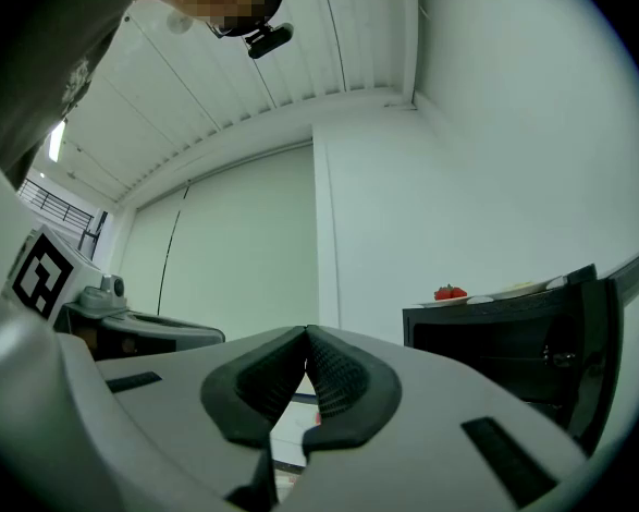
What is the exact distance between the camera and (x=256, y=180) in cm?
146.5

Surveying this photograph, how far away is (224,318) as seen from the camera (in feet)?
3.613

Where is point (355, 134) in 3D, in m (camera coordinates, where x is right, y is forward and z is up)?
(0.305, 1.148, 0.982)

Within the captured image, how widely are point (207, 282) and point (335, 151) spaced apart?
58.36 inches

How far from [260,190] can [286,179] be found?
0.869ft

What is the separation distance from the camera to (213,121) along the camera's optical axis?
53.07 inches

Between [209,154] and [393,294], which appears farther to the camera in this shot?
[209,154]

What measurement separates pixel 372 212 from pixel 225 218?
4.196ft

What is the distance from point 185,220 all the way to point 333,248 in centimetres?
176.1

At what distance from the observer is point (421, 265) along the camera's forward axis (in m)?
0.777

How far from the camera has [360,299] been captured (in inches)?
31.38

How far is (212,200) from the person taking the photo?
1520 millimetres

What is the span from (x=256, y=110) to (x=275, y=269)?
5.611 feet

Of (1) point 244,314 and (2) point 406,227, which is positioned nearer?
(2) point 406,227

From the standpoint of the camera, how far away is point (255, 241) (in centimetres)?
124.6

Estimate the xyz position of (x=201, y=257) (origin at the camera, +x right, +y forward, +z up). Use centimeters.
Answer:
(-107.3, 131.8, -2.7)

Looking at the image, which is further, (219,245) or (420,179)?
(219,245)

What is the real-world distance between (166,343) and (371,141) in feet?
4.849

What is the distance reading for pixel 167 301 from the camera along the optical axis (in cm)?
126.2

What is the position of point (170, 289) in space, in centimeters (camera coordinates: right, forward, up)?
(-148.2, 129.7, -35.7)

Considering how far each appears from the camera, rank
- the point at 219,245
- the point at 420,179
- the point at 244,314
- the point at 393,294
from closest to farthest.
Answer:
the point at 393,294
the point at 420,179
the point at 244,314
the point at 219,245

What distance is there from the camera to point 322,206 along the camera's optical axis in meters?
0.989

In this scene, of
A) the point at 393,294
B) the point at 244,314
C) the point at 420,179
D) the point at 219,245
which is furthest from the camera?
the point at 219,245
